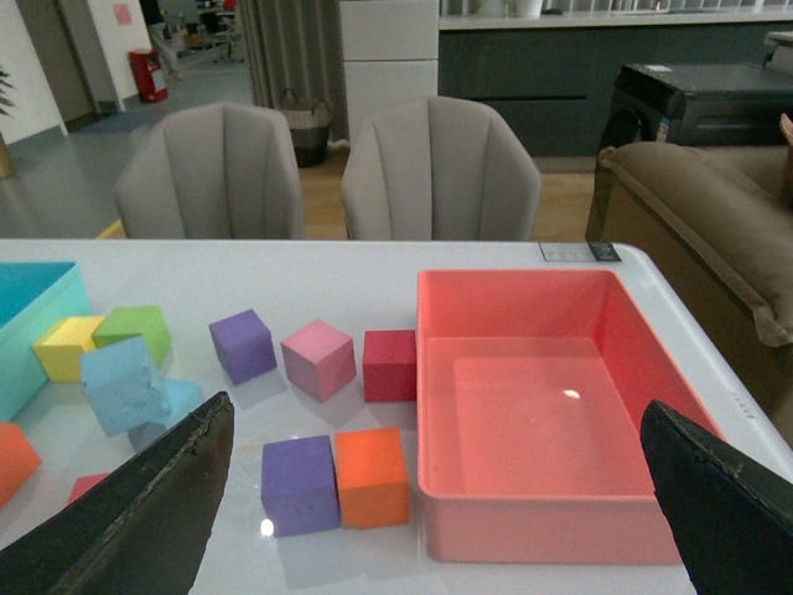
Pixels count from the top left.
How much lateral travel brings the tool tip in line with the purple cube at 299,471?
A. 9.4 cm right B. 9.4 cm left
B
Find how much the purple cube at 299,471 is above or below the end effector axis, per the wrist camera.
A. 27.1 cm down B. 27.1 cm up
A
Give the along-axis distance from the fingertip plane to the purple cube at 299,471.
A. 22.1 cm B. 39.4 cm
A
